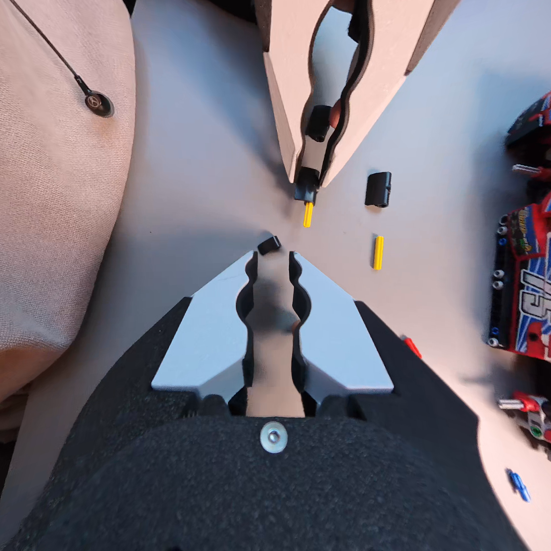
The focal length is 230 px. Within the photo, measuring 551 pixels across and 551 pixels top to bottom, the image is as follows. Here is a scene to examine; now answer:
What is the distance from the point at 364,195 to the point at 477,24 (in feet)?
0.59

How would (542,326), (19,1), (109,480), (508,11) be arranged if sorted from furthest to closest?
(508,11), (542,326), (19,1), (109,480)

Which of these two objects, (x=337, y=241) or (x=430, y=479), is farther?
(x=337, y=241)

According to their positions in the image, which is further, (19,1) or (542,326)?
(542,326)

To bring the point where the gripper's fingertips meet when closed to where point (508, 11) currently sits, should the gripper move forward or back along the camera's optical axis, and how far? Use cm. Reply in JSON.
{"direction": "forward", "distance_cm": 3.9}

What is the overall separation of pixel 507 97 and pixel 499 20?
69 mm

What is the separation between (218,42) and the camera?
0.17 m

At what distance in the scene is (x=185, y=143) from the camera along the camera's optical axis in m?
0.17

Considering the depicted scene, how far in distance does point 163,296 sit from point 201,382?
0.348ft

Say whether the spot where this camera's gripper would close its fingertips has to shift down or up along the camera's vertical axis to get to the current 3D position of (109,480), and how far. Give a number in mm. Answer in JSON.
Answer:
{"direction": "down", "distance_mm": 53}

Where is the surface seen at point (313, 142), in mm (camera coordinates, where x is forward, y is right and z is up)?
(171, 28, 98)

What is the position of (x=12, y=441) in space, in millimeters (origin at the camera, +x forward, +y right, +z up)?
(144, -164, -104)

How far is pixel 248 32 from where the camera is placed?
17.6cm

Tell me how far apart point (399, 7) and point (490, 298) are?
179 mm

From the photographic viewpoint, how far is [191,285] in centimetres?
15.5

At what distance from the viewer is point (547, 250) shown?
14.5 centimetres

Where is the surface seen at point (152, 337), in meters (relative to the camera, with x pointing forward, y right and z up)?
(0.077, -0.041, -0.021)

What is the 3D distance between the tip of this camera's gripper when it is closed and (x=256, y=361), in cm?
7.2

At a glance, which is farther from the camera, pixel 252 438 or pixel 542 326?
pixel 542 326

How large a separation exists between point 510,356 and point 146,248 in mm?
264

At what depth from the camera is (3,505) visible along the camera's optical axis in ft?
0.44

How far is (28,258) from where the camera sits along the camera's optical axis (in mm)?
113

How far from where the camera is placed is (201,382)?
6.4cm

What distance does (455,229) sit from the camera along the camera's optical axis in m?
0.17

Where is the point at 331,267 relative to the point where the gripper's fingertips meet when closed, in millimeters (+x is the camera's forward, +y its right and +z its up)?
(10, 39, -8)

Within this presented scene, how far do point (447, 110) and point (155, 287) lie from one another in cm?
25.4

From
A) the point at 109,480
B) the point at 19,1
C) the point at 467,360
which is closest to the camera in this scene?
the point at 109,480
